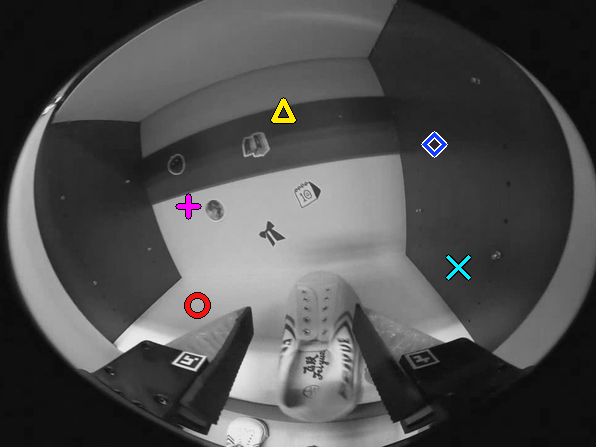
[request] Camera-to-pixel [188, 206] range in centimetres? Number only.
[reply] 33.5
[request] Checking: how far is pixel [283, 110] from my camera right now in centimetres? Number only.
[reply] 27.3
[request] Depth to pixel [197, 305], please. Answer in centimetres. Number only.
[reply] 28.4
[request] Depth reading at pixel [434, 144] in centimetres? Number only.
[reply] 16.5
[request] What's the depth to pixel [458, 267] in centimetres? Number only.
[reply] 15.9
